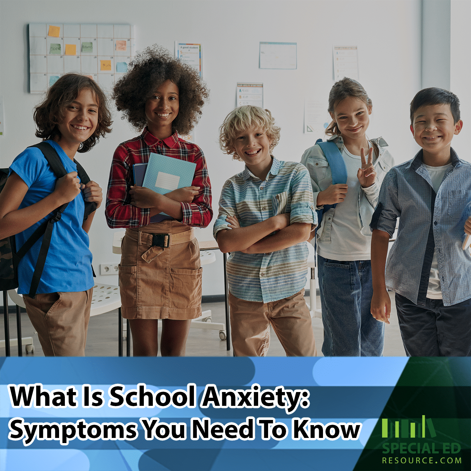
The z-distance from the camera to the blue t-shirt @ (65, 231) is 231.6 centimetres.
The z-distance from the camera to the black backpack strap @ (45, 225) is 228.3 centimetres.
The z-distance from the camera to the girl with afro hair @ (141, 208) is 246.4 centimetres.
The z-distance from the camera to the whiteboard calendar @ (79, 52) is 495.7 centimetres.
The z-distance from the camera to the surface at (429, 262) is 231.7 centimetres.
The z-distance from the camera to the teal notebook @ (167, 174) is 250.3 centimetres.
